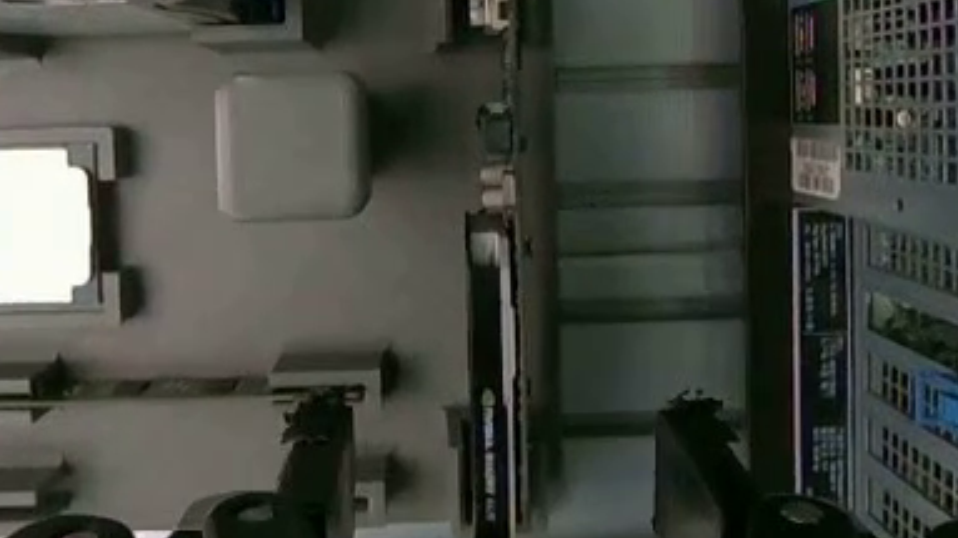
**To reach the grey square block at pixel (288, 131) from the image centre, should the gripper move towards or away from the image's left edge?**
Towards

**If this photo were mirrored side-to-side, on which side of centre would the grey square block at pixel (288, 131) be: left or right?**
Right

